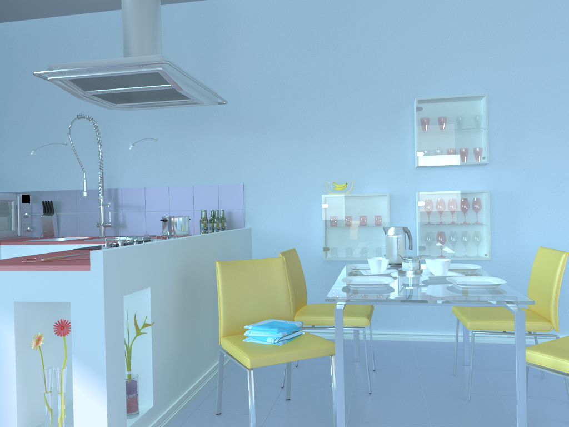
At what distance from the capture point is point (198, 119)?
3695 mm

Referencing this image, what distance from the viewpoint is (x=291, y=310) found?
2.34m

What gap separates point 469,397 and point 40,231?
3.34 meters

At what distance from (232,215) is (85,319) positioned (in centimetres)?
198

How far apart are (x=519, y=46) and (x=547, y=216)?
113cm

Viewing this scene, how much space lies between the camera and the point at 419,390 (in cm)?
248

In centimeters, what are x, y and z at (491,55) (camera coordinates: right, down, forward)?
(138, -106, 329)

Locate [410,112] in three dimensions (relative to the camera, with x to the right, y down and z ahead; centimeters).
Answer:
(87, -70, 340)

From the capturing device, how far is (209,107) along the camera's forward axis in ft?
12.1

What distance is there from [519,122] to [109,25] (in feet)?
10.1

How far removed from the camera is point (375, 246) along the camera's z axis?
330 centimetres

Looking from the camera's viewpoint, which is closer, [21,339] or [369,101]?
[21,339]

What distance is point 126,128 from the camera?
381 centimetres

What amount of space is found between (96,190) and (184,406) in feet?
6.96

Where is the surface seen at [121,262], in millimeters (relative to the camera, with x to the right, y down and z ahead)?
(-599, 179, 1816)

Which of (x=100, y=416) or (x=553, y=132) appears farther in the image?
(x=553, y=132)

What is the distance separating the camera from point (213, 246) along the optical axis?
2.81 meters

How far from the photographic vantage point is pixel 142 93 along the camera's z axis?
2633 mm

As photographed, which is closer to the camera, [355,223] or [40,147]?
[355,223]

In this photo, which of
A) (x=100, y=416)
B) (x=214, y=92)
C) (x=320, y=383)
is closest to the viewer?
(x=100, y=416)

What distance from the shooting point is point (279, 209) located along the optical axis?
3.59 metres

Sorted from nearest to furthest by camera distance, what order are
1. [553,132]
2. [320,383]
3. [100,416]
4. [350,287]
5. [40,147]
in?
[100,416] → [350,287] → [320,383] → [553,132] → [40,147]

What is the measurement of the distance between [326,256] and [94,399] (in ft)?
6.36
